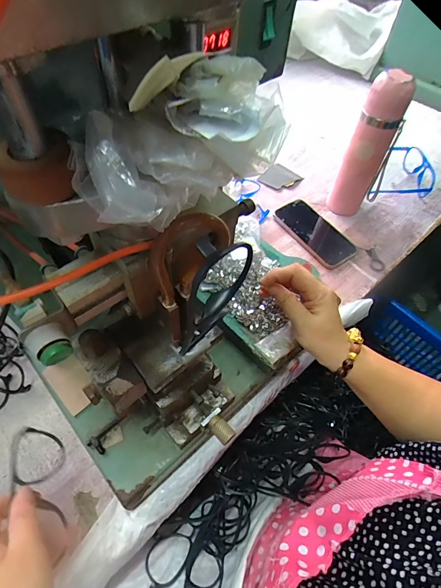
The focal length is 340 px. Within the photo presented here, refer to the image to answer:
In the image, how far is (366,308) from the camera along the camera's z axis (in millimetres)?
552

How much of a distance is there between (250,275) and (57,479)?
340mm

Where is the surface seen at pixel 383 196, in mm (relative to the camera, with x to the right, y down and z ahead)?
(338, -202, 702)

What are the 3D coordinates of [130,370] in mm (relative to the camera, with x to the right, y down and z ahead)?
(-74, 63, 276)

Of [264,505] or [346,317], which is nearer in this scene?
[264,505]

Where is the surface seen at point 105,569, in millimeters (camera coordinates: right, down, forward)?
(-118, 282, 346)

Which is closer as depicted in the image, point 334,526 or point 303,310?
point 334,526

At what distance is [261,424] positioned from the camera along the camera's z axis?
54.7 cm

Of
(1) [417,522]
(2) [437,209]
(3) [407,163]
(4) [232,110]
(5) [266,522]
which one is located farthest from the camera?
(3) [407,163]

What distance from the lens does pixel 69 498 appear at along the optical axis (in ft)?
1.246

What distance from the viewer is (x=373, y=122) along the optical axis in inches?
20.54

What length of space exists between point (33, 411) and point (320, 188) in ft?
2.153

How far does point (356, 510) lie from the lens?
0.262m

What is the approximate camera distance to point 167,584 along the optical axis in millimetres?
420

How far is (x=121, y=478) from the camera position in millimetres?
357

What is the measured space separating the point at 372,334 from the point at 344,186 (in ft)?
2.045

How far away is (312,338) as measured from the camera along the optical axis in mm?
383

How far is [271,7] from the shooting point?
0.250 meters

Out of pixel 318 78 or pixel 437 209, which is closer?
pixel 437 209

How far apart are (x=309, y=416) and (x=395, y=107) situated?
20.27 inches

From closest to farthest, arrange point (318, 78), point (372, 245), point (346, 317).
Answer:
point (346, 317) < point (372, 245) < point (318, 78)

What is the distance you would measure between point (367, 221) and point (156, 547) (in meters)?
0.650

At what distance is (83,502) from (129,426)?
9.7 cm
